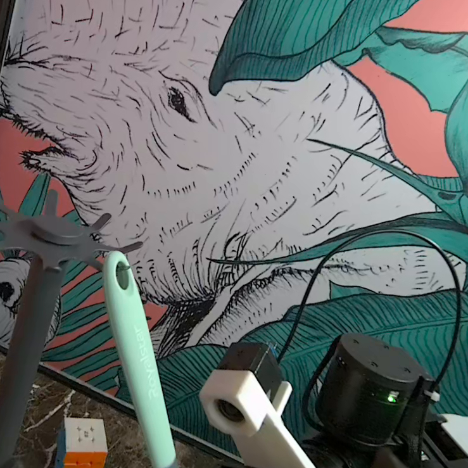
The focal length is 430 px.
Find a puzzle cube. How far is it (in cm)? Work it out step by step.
Position in the image: (82, 434)
Endpoints: (57, 448), (106, 454)
Size in the image = sqrt((106 - 57)^2 + (454 - 448)^2) = 49 px
Physical size ≈ 6.3 cm
Distance from the camera = focal length * physical size / size in the image = 430 * 6.3 / 49 = 55.3 cm
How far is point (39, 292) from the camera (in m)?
0.222
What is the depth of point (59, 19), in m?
0.679
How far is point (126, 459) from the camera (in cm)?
63.8
